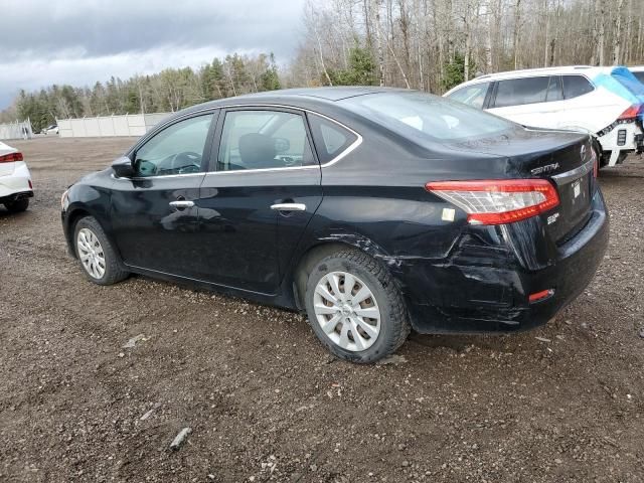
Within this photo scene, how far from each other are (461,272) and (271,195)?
1309 mm

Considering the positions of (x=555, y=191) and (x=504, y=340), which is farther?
(x=504, y=340)

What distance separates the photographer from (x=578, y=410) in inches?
107

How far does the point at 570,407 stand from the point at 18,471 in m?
2.78

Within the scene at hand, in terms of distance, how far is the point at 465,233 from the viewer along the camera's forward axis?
2629 mm

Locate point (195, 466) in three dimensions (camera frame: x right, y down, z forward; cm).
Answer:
(-61, 108, 254)

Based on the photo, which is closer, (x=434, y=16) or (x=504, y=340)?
(x=504, y=340)

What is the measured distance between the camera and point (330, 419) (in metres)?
2.82

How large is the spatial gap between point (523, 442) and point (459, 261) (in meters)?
0.91

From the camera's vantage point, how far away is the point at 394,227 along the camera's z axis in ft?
9.31

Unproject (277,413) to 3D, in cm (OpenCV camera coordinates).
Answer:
(-25, 94, 291)

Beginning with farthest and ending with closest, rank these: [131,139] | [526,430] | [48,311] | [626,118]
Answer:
[131,139], [626,118], [48,311], [526,430]

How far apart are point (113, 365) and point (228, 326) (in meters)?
0.85

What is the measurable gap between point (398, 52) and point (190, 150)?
40.8m

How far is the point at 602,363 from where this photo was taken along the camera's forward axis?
10.3 feet

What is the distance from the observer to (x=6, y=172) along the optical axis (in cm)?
824

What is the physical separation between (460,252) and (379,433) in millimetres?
998

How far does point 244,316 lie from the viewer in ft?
13.6

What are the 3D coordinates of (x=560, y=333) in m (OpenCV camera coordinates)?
(1.58, 0.61, 3.51)

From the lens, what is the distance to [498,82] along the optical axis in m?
8.91

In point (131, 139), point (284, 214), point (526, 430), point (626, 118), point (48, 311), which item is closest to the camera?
point (526, 430)

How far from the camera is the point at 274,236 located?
11.1ft
